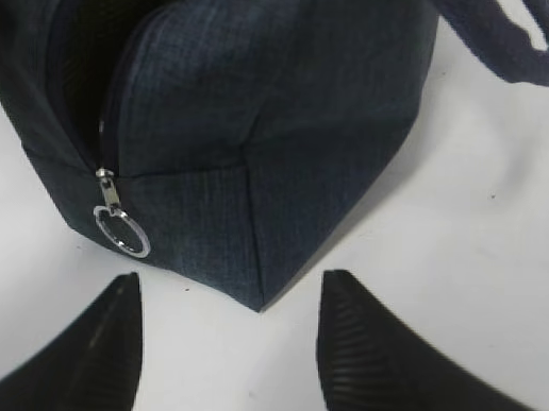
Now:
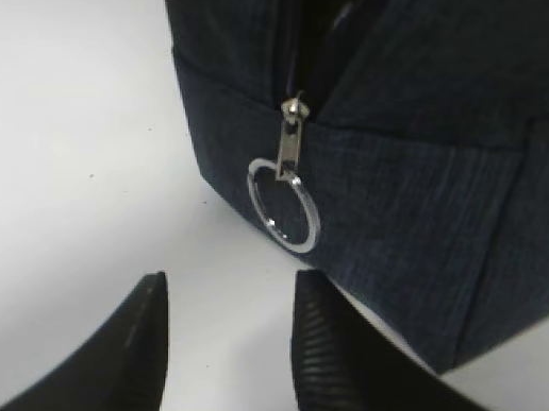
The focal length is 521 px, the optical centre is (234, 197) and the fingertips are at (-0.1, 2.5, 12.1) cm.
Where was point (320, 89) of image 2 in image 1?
[113, 159]
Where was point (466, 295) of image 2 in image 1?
[251, 256]
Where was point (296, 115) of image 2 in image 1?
[105, 177]
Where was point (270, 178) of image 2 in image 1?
[108, 216]
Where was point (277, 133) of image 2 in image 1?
[99, 189]
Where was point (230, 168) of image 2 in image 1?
[84, 216]
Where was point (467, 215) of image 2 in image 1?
[228, 207]
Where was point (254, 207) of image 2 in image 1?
[107, 237]
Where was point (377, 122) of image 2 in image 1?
[155, 168]
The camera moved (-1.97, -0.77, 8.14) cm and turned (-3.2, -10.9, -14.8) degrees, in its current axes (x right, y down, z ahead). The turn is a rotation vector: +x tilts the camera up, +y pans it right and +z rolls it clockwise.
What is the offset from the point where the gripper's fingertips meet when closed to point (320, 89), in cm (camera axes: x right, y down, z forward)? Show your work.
Match in image 1: (113, 159)
Lens distortion: small
With the camera's turn undone = (113, 159) rotated by (3.2, 10.9, 14.8) degrees = (230, 114)
Disparity in x = 230 - 320 = -90 px
Pixels from centre = 230 - 234 = -4 px
Depth = (focal length * move right - pixels from centre * move ahead) / disparity = (521 * (-1.97) - (-4) * 8.14) / (-90) = (-1026.37 - (-32.56)) / (-90) = -993.81 / (-90) = 11.0 cm
Right of the camera = (x - centre x) * depth / focal length = (320 - 234) * 11.0 / 521 = 1.8 cm
Down from the camera = (y - centre y) * depth / focal length = (89 - 197) * 11.0 / 521 = -2.3 cm
From the fingertips = (right, down, depth) - fingertips = (1.8, -2.3, 11.0) - (-0.1, 2.5, 12.1) = (1.9, -4.8, -1.1) cm
If I closed now, would that point be between the fingertips? no
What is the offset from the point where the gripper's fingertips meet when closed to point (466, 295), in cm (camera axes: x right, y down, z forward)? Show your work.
Match in image 1: (251, 256)
Lens distortion: small
With the camera's turn undone = (251, 256) rotated by (3.2, 10.9, 14.8) degrees = (338, 243)
Disparity in x = 338 - 466 = -128 px
Pixels from centre = 338 - 234 = 104 px
Depth = (focal length * move right - pixels from centre * move ahead) / disparity = (521 * (-1.97) - 104 * 8.14) / (-128) = (-1026.37 - 846.56) / (-128) = -1872.93 / (-128) = 14.6 cm
Right of the camera = (x - centre x) * depth / focal length = (466 - 234) * 14.6 / 521 = 6.5 cm
Down from the camera = (y - centre y) * depth / focal length = (295 - 197) * 14.6 / 521 = 2.7 cm
From the fingertips = (right, down, depth) - fingertips = (6.5, 2.7, 14.6) - (-0.1, 2.5, 12.1) = (6.6, 0.2, 2.5) cm
If I closed now, would that point be between the fingertips? no
